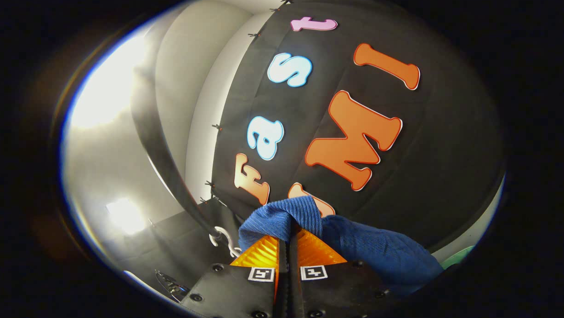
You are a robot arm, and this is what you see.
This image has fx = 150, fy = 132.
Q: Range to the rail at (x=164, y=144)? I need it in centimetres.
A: 8.2 cm
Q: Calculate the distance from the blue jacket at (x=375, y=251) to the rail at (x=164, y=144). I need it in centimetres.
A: 22.6 cm
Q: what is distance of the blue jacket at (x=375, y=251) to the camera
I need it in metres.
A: 0.105 m
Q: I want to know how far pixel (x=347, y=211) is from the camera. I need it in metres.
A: 0.621 m
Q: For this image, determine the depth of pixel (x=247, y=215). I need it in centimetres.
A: 96.6 cm
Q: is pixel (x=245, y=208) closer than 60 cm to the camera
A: No
